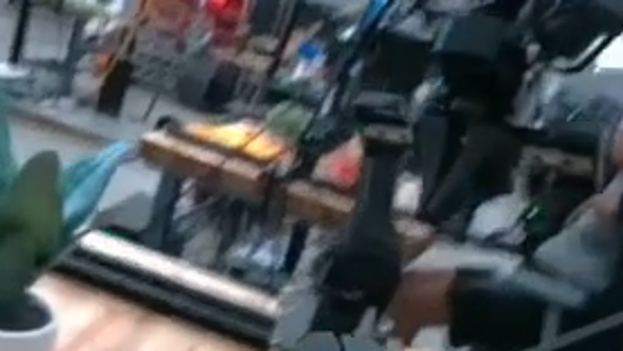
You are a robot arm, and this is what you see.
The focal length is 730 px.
[request] Could you tell me how far apart the spot at column 536, row 1 and the person @ column 617, row 228 really are?
1) 2.4 feet
2) 1.2 feet
3) 0.6 feet
[reply] 3
[request] Please report the distance between the lens and the person @ column 617, row 228.
1) 0.4 feet
2) 0.8 feet
3) 1.6 feet
[reply] 3
[request] Is the spot at column 324, row 174 at a shallower depth than the spot at column 1, row 185?
1) Yes
2) No
[reply] 2
